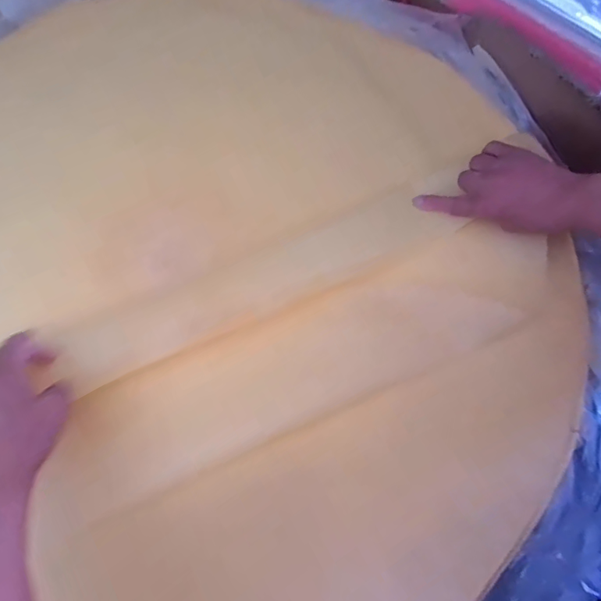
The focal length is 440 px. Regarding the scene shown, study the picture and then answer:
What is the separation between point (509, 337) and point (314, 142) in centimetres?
30.5

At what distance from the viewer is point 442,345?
432mm

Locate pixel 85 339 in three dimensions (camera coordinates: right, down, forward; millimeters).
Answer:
(-208, 35, 422)

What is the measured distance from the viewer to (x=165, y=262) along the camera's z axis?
463 mm

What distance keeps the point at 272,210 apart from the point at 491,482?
336 millimetres

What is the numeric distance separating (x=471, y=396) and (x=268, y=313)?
0.20 meters

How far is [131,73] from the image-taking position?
0.57 m

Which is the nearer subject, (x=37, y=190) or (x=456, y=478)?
(x=456, y=478)

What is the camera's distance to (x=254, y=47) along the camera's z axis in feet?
1.91

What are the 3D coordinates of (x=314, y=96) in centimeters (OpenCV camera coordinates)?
(1.8, -26.8, 55.4)

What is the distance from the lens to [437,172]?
52.9 centimetres

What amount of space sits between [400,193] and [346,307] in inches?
6.21

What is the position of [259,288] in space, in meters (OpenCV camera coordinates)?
(-0.044, -0.015, 0.454)

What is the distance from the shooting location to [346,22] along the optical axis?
23.37 inches

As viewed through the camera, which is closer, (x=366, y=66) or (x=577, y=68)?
(x=577, y=68)

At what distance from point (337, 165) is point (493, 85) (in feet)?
0.70

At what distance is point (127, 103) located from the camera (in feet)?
1.84

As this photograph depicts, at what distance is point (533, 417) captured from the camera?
43.0cm

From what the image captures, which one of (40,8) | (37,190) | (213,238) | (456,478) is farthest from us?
(40,8)

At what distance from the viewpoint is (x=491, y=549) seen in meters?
0.41

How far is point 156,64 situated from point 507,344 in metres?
0.56

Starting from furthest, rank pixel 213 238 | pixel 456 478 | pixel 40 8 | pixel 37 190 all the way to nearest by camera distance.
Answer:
pixel 40 8, pixel 37 190, pixel 213 238, pixel 456 478

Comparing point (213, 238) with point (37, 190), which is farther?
point (37, 190)
